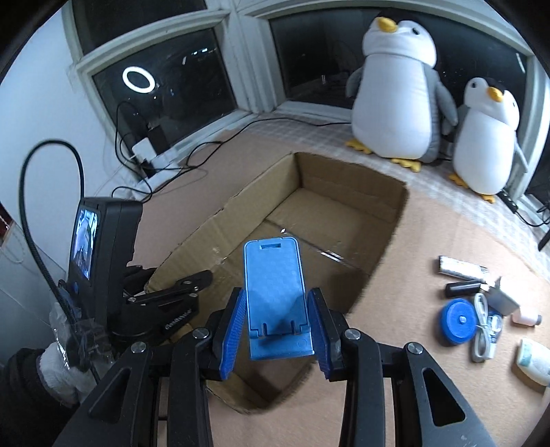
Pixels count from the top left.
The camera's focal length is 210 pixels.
1. Which sits in front relative to the camera, point (x=363, y=143) or the tan worktop at (x=447, y=220)?
the tan worktop at (x=447, y=220)
2. Give me the depth of the blue phone stand at (x=275, y=292).
12.1 centimeters
3. What depth does the camera see the open cardboard box at (x=347, y=185) at?
25.9 centimeters
4. How far does the blue phone stand at (x=275, y=292) sit from the open cardboard box at (x=347, y=185)?
19.4 centimeters
